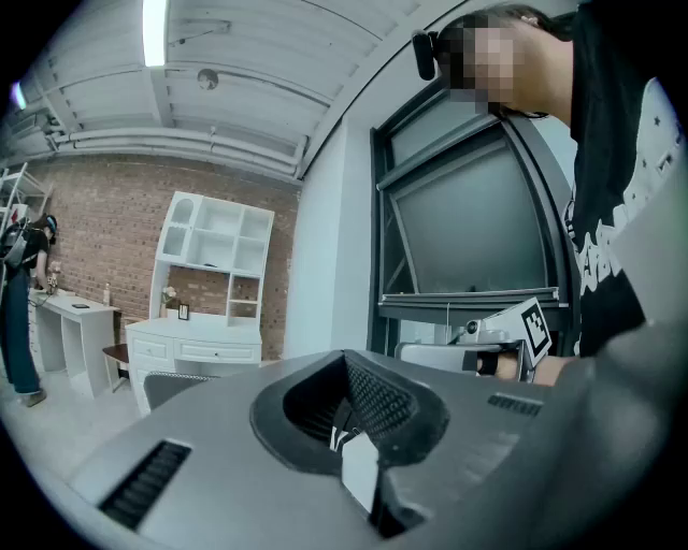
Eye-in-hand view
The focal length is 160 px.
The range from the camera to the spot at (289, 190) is 195 centimeters.
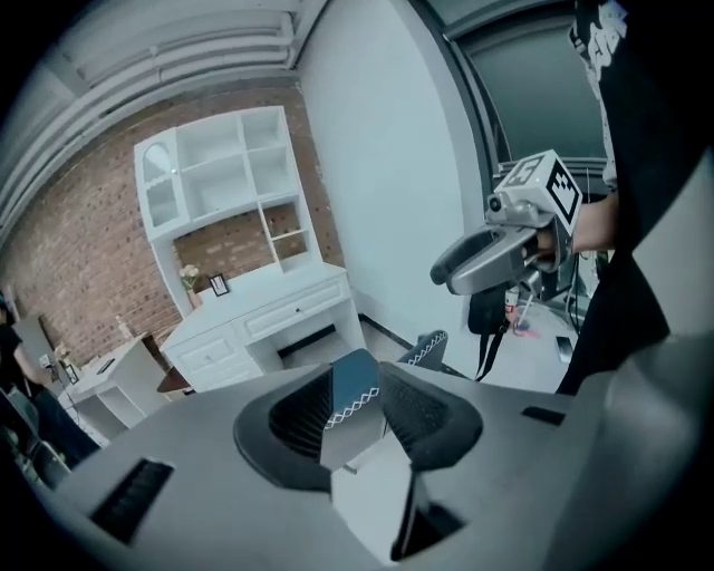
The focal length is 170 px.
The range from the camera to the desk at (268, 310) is 73 centimeters.
